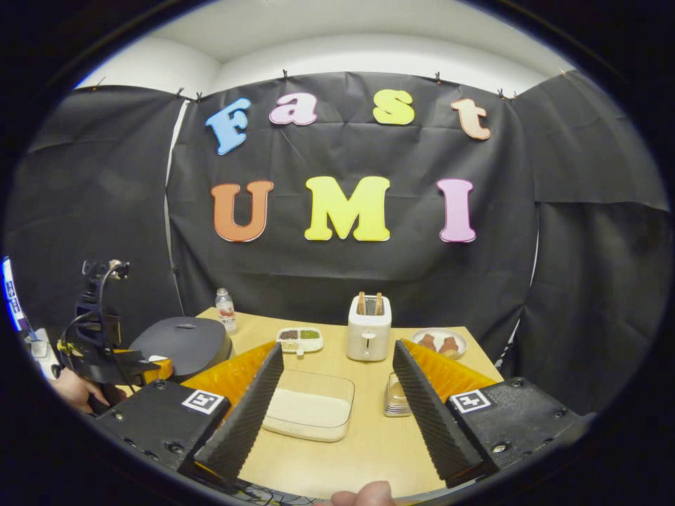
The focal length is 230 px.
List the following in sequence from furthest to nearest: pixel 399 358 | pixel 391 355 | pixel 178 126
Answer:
pixel 178 126
pixel 391 355
pixel 399 358

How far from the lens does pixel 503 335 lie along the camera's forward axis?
0.85 meters

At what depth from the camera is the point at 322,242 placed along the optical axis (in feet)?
3.14

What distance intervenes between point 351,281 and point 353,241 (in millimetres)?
191

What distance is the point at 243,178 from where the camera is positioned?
0.93m

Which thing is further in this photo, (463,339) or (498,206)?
(498,206)

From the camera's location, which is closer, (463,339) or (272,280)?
(463,339)

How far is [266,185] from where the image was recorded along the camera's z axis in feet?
3.10

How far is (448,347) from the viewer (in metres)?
0.63

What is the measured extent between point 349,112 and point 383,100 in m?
0.20

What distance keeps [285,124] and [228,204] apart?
1.702ft

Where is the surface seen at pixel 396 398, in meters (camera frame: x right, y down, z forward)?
(0.130, 0.359, 0.380)

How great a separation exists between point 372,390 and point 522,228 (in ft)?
3.38

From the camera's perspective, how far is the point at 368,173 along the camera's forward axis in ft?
3.02

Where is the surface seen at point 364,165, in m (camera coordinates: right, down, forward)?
(0.120, -0.436, 0.917)

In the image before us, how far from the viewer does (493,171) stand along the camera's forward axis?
0.82 meters

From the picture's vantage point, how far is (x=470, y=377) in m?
0.08

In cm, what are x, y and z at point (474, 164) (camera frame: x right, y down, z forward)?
(64.5, -47.6, 83.4)

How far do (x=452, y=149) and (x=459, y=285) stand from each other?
71.8 centimetres

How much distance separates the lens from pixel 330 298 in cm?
95.7

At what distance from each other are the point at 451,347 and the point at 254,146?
4.100 feet

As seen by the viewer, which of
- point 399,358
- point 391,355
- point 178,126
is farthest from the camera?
point 178,126

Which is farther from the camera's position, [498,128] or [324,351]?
[498,128]
